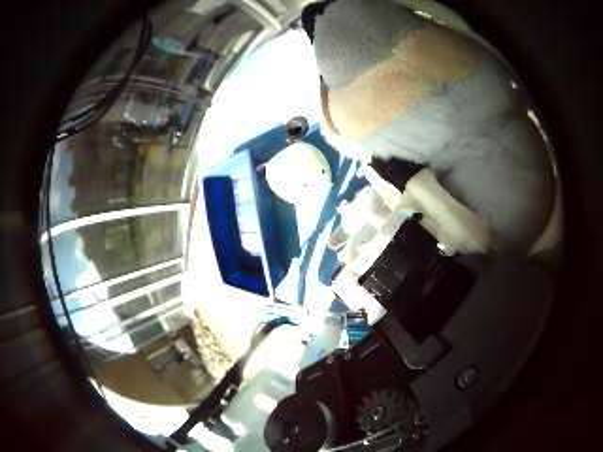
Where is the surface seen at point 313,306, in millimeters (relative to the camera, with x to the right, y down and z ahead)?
(43, 266, 412)

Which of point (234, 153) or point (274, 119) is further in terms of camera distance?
point (234, 153)

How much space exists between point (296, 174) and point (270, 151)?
0.186 m

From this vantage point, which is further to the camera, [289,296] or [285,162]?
[289,296]

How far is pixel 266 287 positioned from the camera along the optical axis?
407mm

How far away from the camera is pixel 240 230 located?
0.480 m

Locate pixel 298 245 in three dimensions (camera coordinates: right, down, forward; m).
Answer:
(-0.004, 0.066, 0.397)

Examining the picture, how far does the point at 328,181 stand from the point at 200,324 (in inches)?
176.67

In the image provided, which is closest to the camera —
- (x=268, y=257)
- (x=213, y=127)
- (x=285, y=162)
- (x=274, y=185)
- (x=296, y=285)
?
(x=285, y=162)

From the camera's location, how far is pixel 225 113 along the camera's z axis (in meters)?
0.443

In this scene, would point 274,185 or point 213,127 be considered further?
point 213,127

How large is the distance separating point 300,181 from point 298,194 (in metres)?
0.027

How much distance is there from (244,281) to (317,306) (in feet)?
0.838

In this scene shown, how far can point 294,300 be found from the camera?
439mm

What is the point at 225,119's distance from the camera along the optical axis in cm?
44.6

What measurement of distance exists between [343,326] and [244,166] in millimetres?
620

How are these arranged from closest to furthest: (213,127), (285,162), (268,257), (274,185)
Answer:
(285,162), (274,185), (268,257), (213,127)

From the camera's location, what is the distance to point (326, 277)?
377 mm

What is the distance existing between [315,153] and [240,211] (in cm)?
32.8

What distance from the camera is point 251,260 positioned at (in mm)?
483

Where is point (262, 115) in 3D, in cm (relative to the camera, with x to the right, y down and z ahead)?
(-11.7, -33.6, 37.4)

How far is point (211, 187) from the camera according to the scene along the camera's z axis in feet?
1.396

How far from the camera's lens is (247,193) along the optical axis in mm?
440
